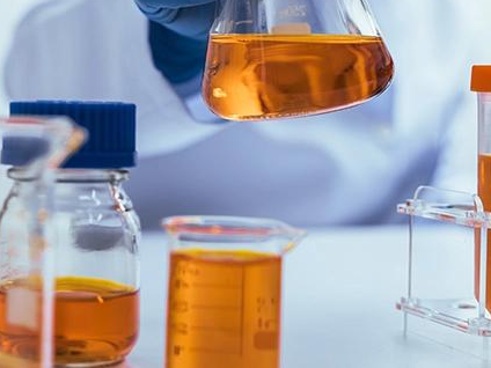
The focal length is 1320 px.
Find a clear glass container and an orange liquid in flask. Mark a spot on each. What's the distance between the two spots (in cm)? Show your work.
Clear glass container: pixel (292, 16), depth: about 59.9 cm
Orange liquid in flask: pixel (292, 73), depth: about 59.5 cm
Offset in the image plane: about 2.6 cm
Depth offset = 59.9 - 59.5 = 0.4 cm
Total distance = sqrt(offset in the image plane^2 + depth offset^2) = sqrt(2.6^2 + 0.4^2) = 2.6 cm
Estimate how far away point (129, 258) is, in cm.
57.8
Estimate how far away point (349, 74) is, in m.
0.600
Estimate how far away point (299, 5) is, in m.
0.601
